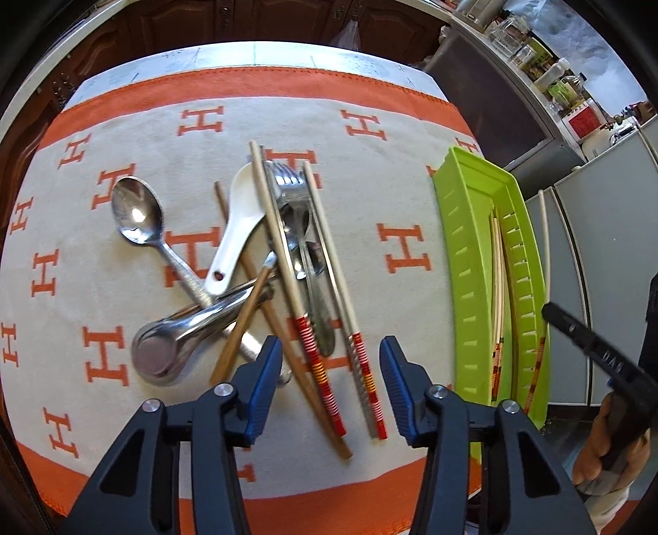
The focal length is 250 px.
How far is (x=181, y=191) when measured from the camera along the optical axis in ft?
0.572

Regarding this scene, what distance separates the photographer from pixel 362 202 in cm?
21.4

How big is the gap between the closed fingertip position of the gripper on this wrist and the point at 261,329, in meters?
0.059

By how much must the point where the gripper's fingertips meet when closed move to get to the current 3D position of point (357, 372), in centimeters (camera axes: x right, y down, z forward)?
(2.2, 3.4, 4.6)

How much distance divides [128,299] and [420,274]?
241mm

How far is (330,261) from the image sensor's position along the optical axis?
190 mm

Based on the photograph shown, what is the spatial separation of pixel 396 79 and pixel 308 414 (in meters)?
0.459

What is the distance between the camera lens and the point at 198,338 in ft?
0.449

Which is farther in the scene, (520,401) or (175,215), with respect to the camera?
(520,401)

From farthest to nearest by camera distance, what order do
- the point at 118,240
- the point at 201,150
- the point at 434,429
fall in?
the point at 201,150
the point at 118,240
the point at 434,429

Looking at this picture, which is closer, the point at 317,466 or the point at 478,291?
the point at 317,466

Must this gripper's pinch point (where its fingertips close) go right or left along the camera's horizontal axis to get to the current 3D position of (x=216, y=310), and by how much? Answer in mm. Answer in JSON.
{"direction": "left", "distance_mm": 69}

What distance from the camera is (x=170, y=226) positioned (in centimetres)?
16.6

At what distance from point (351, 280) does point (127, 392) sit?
197mm

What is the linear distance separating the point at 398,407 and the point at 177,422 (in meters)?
0.078

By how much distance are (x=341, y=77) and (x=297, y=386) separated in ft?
1.183

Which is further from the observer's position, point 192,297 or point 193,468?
point 192,297

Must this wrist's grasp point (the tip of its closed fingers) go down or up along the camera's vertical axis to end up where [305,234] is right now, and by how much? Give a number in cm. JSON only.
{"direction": "up", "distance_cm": 6.8}

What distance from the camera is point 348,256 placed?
0.197 m

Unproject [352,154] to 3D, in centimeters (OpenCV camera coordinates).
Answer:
(2.4, -12.1, 22.5)

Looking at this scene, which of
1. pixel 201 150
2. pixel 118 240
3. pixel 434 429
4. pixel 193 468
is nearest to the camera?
pixel 193 468

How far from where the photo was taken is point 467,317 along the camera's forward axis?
7.57 inches

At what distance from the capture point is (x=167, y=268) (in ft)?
0.523

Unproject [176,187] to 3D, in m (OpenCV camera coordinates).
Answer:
(-0.126, -0.076, 0.174)

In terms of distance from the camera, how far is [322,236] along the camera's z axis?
7.65 inches

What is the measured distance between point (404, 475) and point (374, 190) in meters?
0.260

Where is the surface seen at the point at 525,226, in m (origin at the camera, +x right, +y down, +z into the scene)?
(0.231, -0.061, 0.224)
